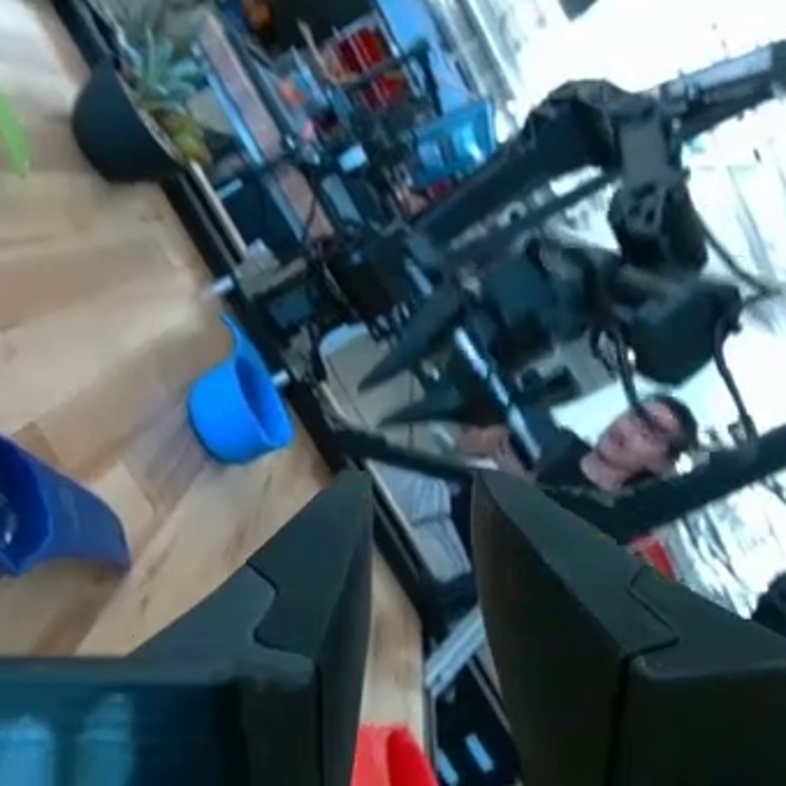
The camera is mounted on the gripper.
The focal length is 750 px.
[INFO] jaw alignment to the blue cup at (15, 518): 151 mm to the left, 102 mm down
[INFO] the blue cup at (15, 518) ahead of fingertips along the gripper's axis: 167 mm
